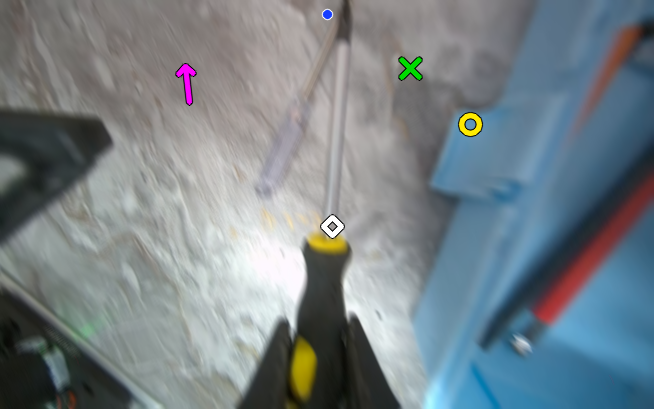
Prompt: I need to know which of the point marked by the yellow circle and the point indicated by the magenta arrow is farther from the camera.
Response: the point indicated by the magenta arrow

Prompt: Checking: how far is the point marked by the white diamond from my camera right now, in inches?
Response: 3.7 inches

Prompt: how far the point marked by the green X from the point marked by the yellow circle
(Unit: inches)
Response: 2.2 inches

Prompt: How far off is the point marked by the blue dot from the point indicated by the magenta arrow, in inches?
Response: 4.9 inches

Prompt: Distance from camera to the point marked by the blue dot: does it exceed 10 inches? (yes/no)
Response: no

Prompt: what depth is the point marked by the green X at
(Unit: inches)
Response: 6.3 inches

